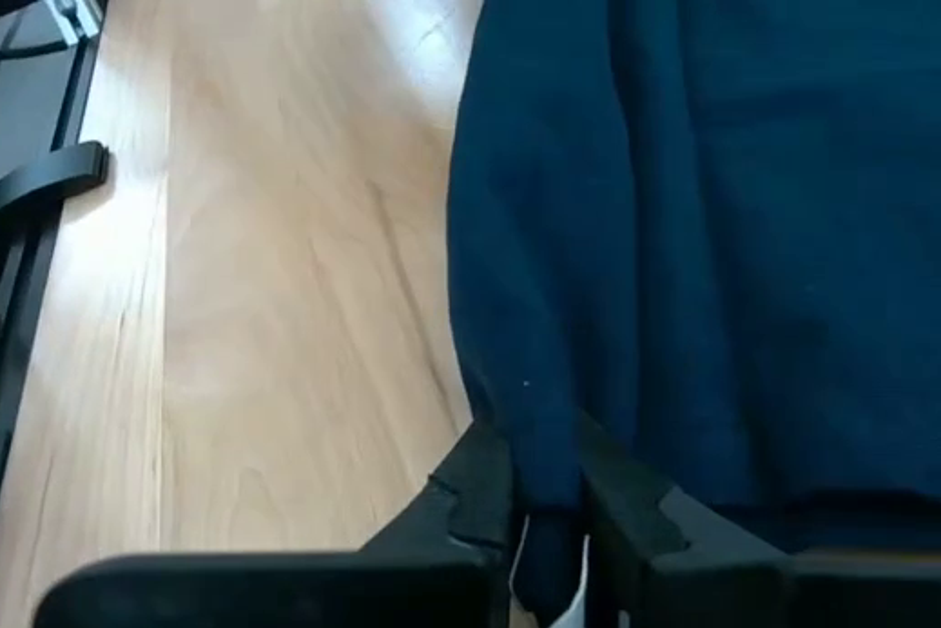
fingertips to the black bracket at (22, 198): 165 mm
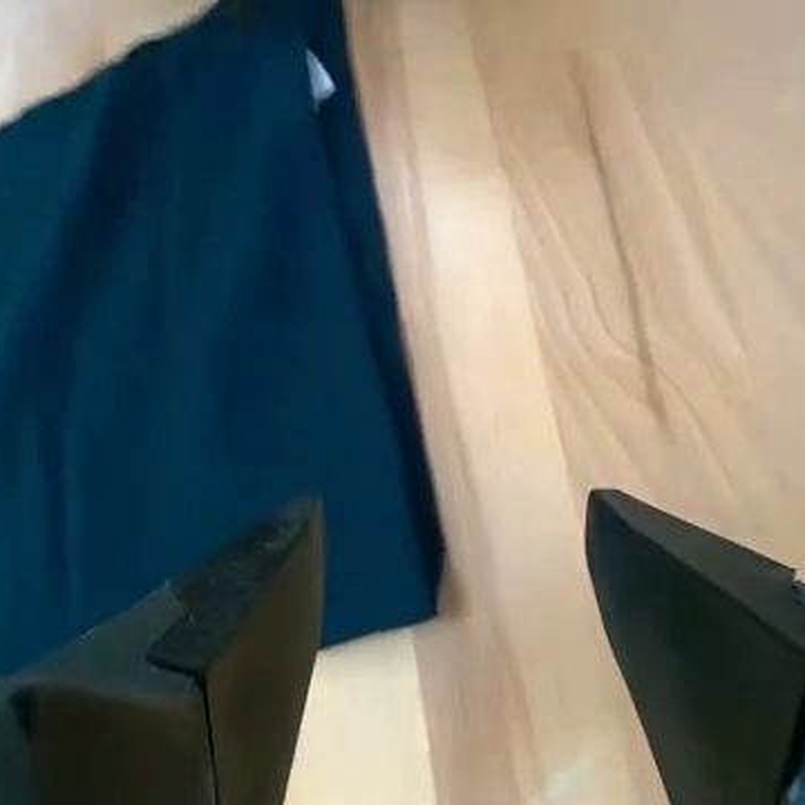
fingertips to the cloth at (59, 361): 194 mm
